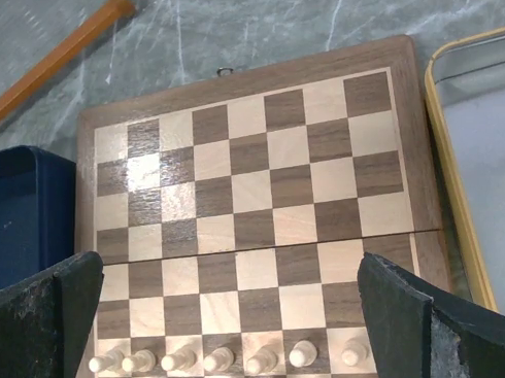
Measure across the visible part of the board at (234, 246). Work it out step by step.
Real size ≈ 28.4 cm
Edge pixels: (78, 246), (442, 246)
Apparent size = 442 - 78 = 364 px
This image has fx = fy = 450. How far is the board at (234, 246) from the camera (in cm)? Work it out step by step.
Depth = focal length · real size / apparent size = 450 · 28.4 / 364 = 35.1 cm
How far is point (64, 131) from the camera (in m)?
0.440
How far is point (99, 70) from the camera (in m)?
0.439
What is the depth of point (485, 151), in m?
0.312
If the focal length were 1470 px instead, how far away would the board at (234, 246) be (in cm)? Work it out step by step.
Depth = focal length · real size / apparent size = 1470 · 28.4 / 364 = 114.7 cm
